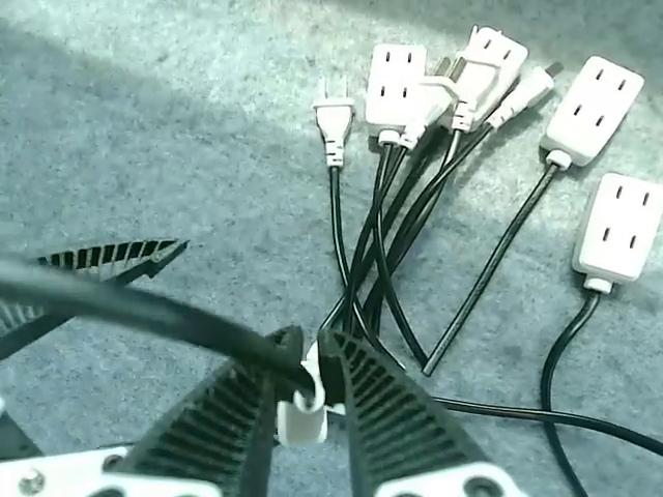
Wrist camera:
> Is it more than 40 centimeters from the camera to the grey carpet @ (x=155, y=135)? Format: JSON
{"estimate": false}
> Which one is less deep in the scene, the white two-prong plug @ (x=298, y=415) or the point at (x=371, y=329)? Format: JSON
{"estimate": "white two-prong plug @ (x=298, y=415)"}
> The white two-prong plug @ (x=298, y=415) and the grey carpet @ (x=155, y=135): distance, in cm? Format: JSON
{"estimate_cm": 22.9}
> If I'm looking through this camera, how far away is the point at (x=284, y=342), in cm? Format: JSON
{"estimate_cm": 12.0}
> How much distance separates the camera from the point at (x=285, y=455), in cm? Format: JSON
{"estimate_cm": 24.7}
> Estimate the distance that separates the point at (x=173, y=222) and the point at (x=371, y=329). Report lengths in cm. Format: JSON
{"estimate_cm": 13.4}
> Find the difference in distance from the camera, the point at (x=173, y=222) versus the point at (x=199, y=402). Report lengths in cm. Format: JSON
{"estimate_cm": 18.4}
